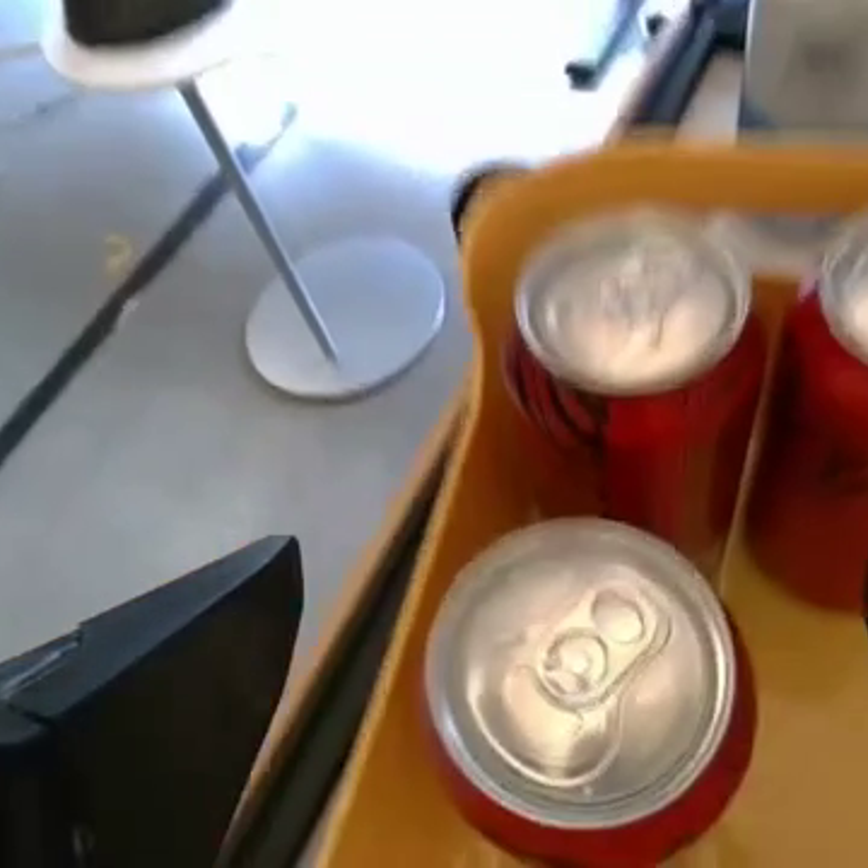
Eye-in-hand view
Would the red soda can at 635,353 have to move rightward in the picture to reach its centre?
(A) yes
(B) no
(B)
Is the red soda can at 635,353 more or less of a hazard to an arm working on the left side of the view than to one on the right?
(A) more
(B) less
(B)
